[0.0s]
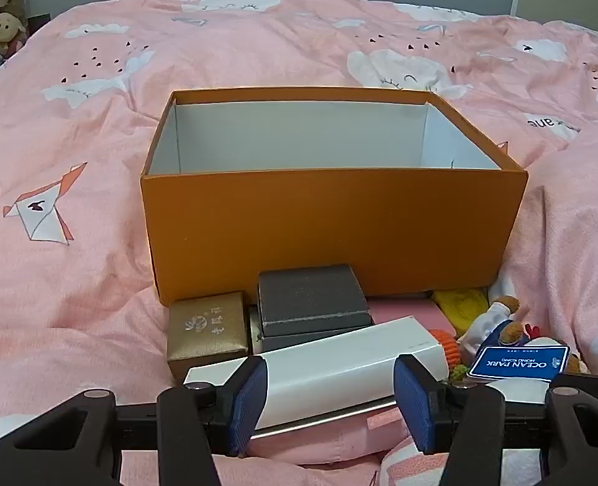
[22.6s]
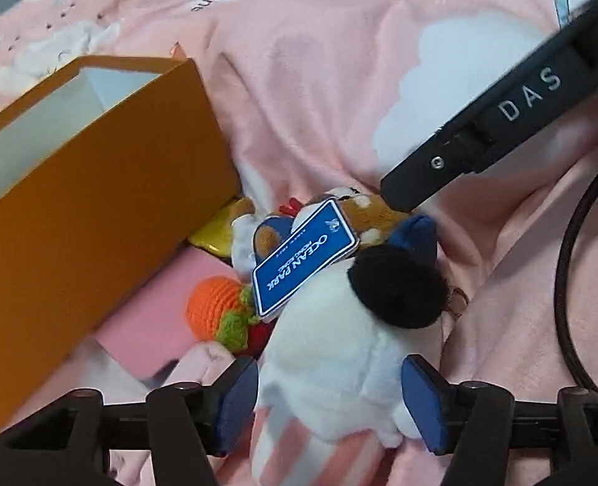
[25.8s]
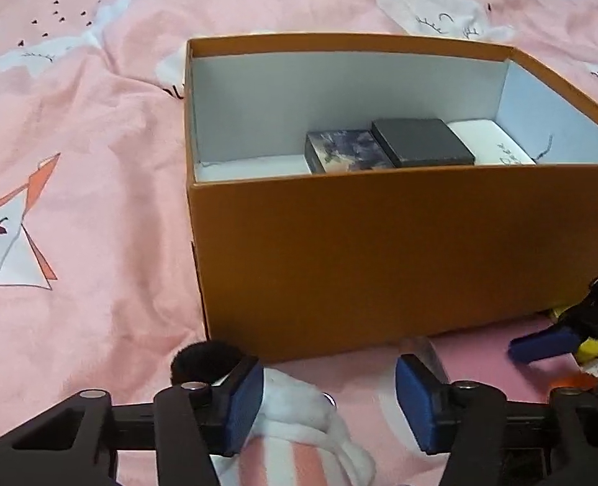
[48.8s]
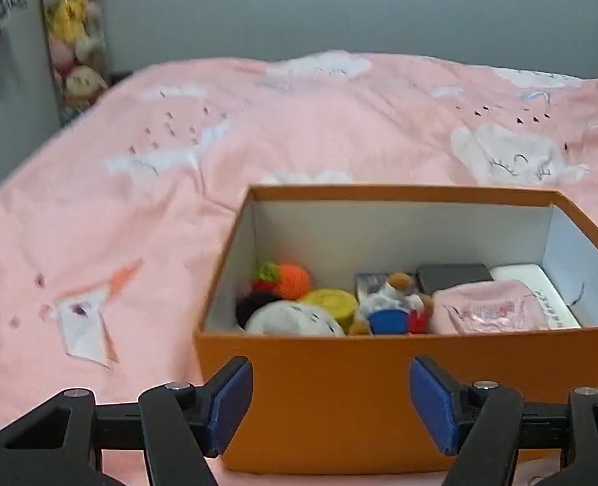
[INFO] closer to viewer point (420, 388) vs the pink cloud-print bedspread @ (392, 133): point (420, 388)
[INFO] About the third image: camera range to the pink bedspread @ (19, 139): 35 centimetres
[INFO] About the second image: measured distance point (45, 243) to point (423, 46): 24 centimetres
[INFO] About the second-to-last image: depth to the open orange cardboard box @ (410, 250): 21 centimetres
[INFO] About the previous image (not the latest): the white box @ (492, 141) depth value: 37 centimetres
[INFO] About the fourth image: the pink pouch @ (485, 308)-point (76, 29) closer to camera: the pink pouch @ (485, 308)
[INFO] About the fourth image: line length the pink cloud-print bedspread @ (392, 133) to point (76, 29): 162 centimetres
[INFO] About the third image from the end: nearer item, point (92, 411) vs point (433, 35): point (92, 411)
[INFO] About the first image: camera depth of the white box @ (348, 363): 24 centimetres
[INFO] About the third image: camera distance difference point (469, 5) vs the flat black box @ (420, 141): 19 centimetres
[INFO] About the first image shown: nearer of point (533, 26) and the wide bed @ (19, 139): the wide bed @ (19, 139)
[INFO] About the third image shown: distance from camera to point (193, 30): 41 centimetres
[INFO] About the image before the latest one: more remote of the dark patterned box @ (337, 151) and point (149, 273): the dark patterned box @ (337, 151)
